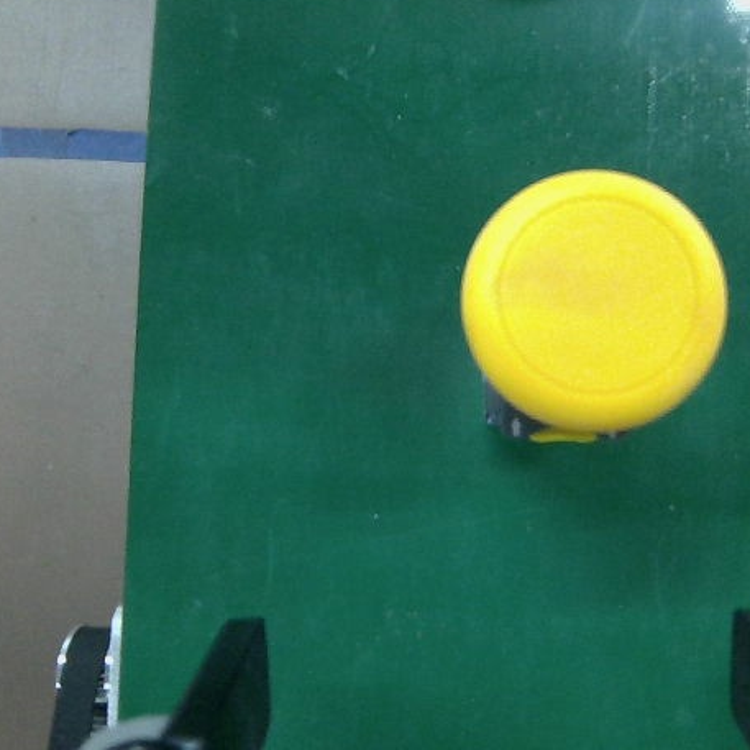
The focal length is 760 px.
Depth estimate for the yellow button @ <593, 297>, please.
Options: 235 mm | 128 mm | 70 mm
128 mm
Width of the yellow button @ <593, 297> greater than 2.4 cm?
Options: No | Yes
Yes
